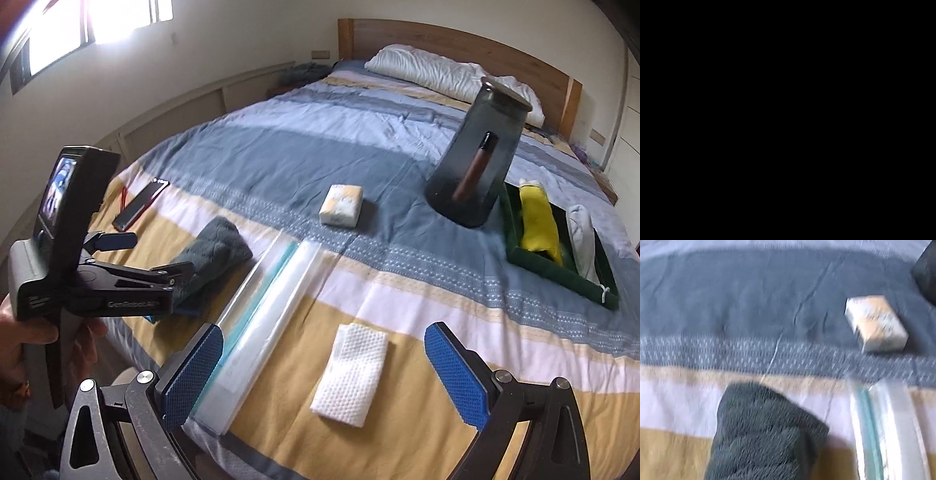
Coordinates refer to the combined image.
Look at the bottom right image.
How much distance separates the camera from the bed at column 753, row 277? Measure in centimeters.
40.5 centimeters or so.

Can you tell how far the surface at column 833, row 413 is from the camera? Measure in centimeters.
Roughly 23.0 centimeters from the viewpoint.

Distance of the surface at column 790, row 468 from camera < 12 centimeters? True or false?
False

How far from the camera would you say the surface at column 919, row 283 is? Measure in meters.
About 0.400 meters from the camera.

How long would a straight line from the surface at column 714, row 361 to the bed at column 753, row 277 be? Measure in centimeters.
~18.6 centimeters

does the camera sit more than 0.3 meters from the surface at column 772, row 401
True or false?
False

